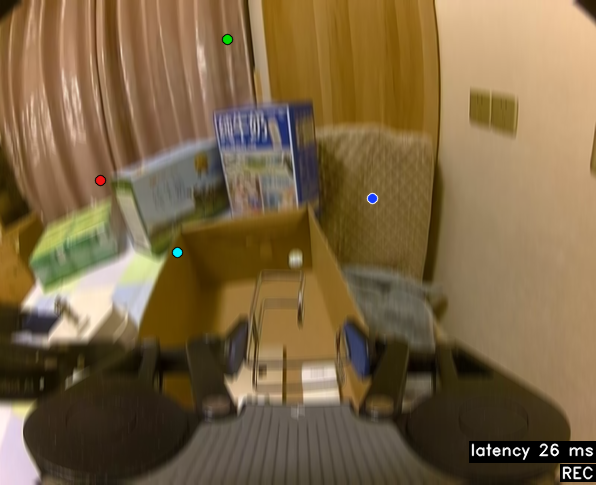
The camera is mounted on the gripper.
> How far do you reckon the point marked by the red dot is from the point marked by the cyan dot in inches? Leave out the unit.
57.6
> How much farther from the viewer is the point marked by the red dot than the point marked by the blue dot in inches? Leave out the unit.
23.6
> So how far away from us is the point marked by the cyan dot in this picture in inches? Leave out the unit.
15.0
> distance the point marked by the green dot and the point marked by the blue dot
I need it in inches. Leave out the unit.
46.5
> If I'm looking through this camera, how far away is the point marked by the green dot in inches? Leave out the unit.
42.6
